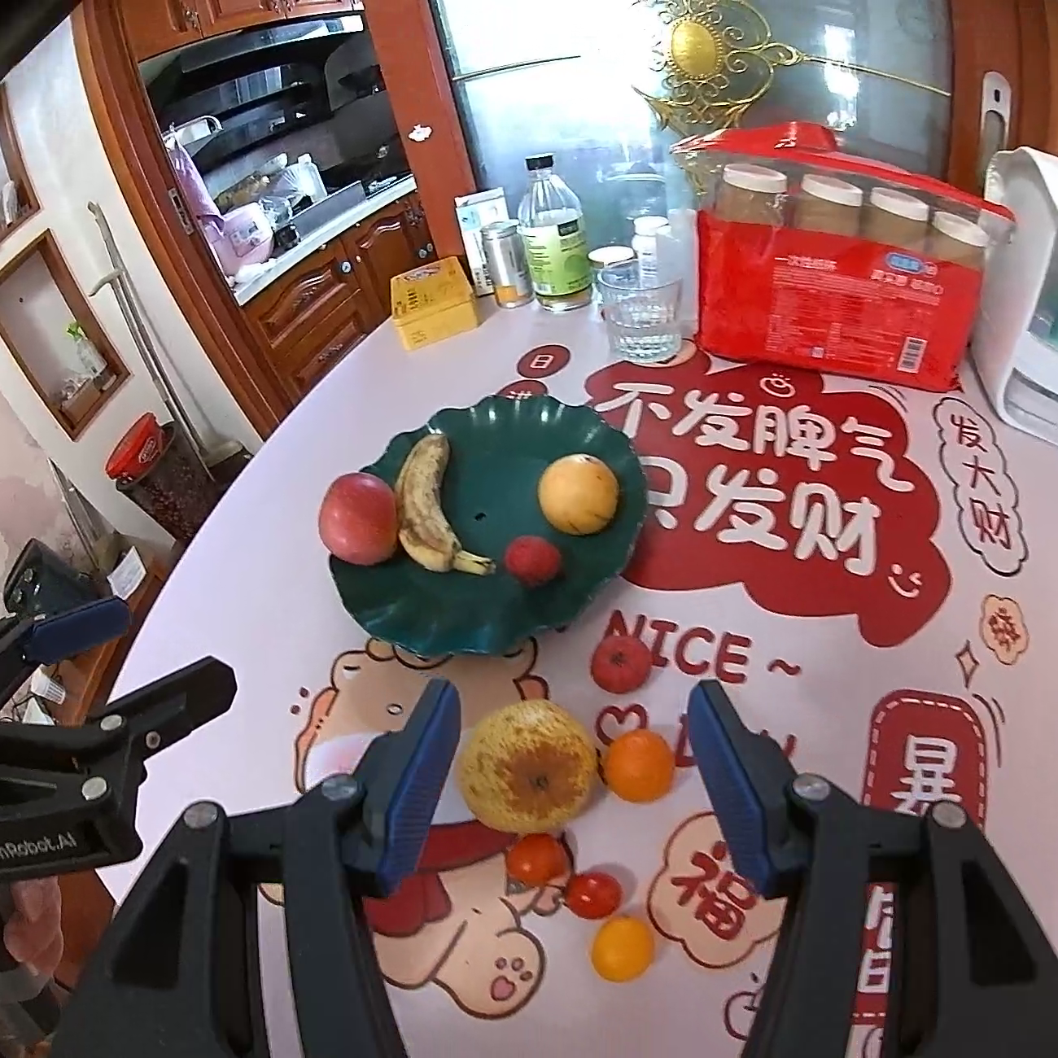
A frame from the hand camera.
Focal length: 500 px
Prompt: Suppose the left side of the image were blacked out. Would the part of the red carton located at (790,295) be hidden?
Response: No

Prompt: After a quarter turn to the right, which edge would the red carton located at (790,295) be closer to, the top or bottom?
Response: Bottom

